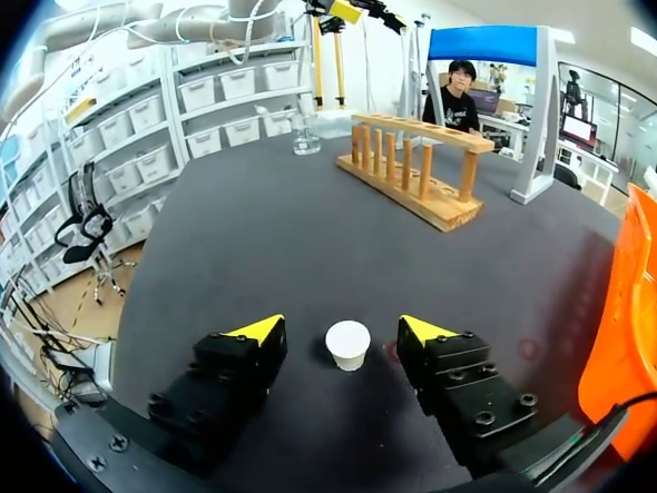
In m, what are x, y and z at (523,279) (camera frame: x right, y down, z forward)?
(0.156, 0.030, 0.139)

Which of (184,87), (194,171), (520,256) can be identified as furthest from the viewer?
(184,87)

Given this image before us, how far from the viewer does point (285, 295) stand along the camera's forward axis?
0.167 m

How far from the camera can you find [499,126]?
4.159ft

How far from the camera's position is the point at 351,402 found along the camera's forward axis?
0.332 feet

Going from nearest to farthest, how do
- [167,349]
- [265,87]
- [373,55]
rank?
[167,349] → [265,87] → [373,55]

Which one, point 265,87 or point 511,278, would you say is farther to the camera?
point 265,87

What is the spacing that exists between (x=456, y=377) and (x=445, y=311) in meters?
0.083

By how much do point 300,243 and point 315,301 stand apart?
0.236 ft

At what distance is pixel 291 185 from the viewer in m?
0.333

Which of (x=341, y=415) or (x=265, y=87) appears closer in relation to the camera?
(x=341, y=415)

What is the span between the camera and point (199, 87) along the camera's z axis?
125.0cm

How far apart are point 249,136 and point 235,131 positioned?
0.418ft

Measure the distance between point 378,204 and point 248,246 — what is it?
14.8cm

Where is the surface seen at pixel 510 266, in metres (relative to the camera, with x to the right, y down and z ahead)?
(0.152, 0.019, 0.154)

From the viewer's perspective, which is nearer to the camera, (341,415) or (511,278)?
(341,415)

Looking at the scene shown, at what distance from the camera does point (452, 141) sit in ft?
0.608

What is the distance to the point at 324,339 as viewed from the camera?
5.32 inches

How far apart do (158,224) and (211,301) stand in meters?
0.224

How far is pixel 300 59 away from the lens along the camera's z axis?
1694 millimetres

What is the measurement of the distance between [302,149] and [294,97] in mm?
1960

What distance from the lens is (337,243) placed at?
0.691 feet

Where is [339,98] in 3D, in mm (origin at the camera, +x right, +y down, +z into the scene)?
(77, -1317, 1799)
